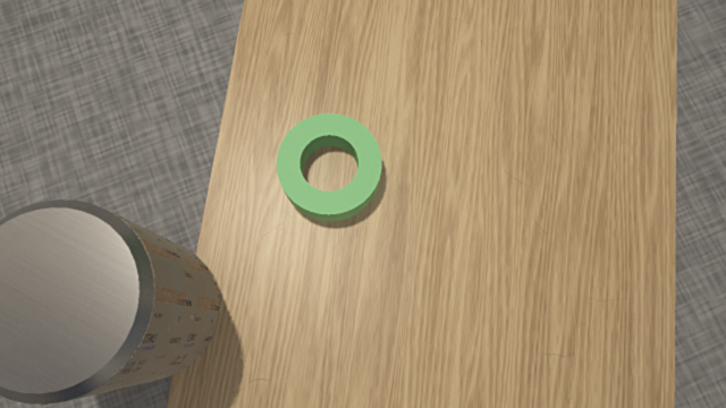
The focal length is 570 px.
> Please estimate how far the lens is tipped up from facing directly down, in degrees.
13 deg
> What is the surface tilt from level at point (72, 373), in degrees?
0 deg
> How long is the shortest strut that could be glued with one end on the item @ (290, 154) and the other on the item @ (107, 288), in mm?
58 millimeters
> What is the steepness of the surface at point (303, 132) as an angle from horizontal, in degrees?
0 deg
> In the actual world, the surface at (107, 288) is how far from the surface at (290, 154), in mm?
132 millimeters
